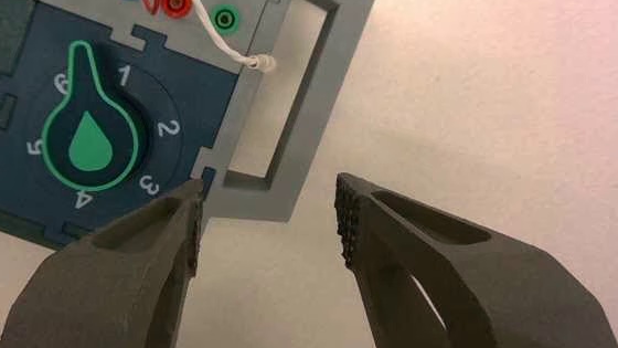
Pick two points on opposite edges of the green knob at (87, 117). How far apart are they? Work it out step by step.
Actual span: about 3.7 cm
Opposite edges: (42, 146), (116, 100)
Span in pixels = sqrt((116 - 42)^2 + (146 - 100)^2) = 87 px
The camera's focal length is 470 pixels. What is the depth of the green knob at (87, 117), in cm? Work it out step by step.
Distance = focal length * actual span / span in pixels = 470 * 3.7 / 87 = 20.0 cm
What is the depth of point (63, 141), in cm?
19.9
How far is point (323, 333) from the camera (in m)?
0.321
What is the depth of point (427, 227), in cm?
9.7
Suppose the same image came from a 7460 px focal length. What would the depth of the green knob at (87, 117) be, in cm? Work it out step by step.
Distance = focal length * actual span / span in pixels = 7460 * 3.7 / 87 = 317.3 cm
